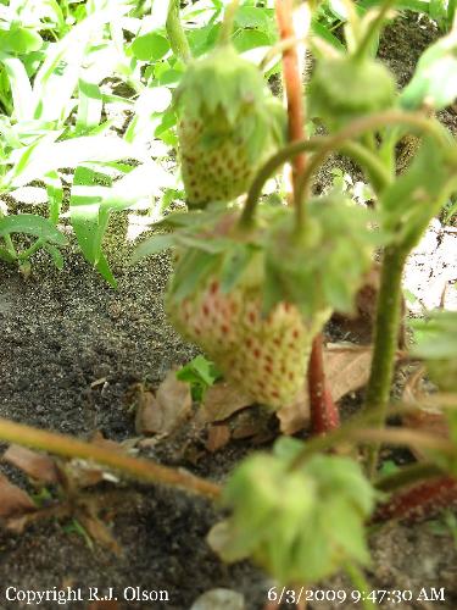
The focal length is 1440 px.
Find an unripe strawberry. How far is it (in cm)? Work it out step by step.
Position in the image: (224, 126)
Endpoints: (217, 200), (232, 46)
Size in the image = sqrt((232 - 217)^2 + (200 - 46)^2) = 155 px
Actual size ≈ 2.5 cm
Distance = focal length * actual size / size in the image = 1440 * 2.5 / 155 = 23.2 cm
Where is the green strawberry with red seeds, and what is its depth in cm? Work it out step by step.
Position in the image: (263, 287)
Endpoints: (180, 331), (375, 218)
Size in the image = sqrt((375 - 180)^2 + (331 - 218)^2) = 225 px
Actual size ≈ 3.6 cm
Distance = focal length * actual size / size in the image = 1440 * 3.6 / 225 = 23.0 cm
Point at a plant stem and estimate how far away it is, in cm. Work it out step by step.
Position in the image: (384, 343)
Endpoints: (372, 475), (394, 248)
Size in the image = sqrt((394 - 372)^2 + (475 - 248)^2) = 228 px
Actual size ≈ 3.7 cm
Distance = focal length * actual size / size in the image = 1440 * 3.7 / 228 = 23.4 cm
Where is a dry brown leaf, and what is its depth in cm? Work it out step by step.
Position in the image: (338, 381)
Endpoints: (280, 430), (369, 347)
Size in the image = sqrt((369 - 280)^2 + (430 - 347)^2) = 122 px
Actual size ≈ 2.4 cm
Distance = focal length * actual size / size in the image = 1440 * 2.4 / 122 = 28.3 cm
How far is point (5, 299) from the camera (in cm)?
33.4
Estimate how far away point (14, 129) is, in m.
0.323
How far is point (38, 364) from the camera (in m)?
0.314
